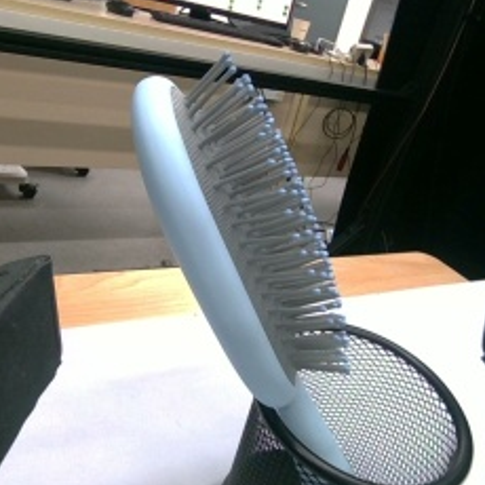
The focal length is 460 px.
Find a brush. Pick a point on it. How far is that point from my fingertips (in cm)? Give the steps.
Where the fingertips would meet: pixel (263, 275), depth ≈ 11.4 cm
Brush: pixel (224, 186), depth ≈ 12.5 cm
Ahead = object depth - fingertip depth = 12.5 - 11.4 = 1.1 cm
Right of the fingertips ≈ -1.0 cm
Down from the fingertips ≈ -2.3 cm
Distance = √(ahead² + right² + down²) = √(1.1² + (-1.0)² + (-2.3)²) = 2.7 cm
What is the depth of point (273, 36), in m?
1.59
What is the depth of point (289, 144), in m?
1.58
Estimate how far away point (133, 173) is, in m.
2.20
